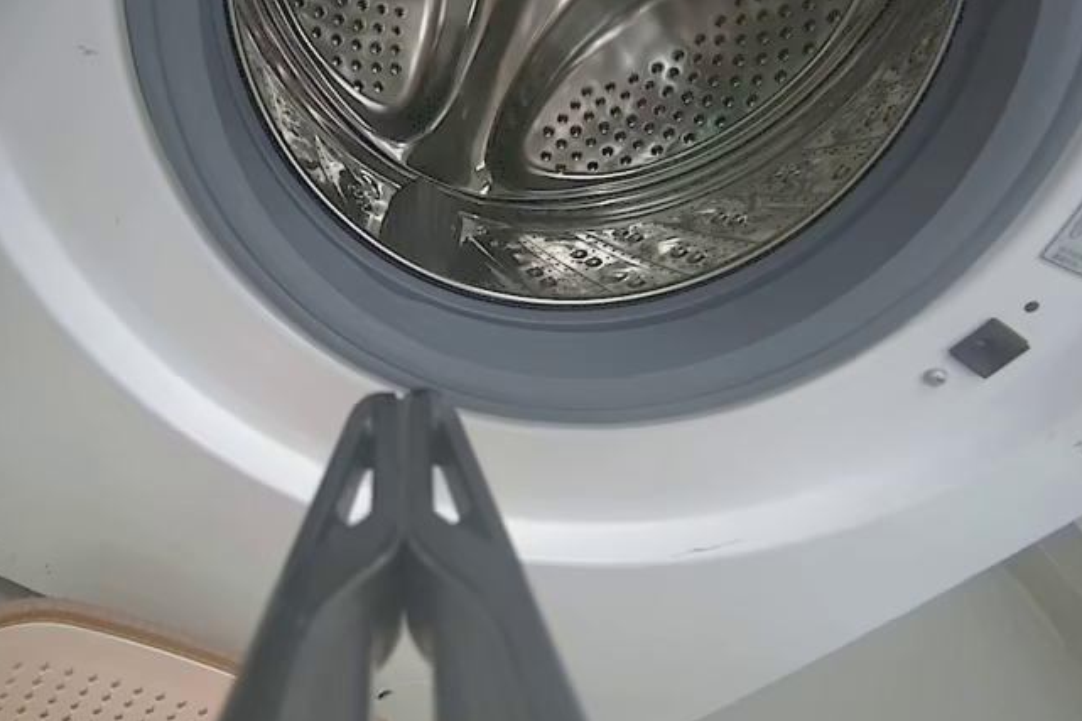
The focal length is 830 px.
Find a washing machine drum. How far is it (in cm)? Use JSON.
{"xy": [622, 58], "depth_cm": 67.7}
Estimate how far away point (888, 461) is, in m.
0.381
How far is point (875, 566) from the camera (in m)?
0.404
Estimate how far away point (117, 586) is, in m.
0.509
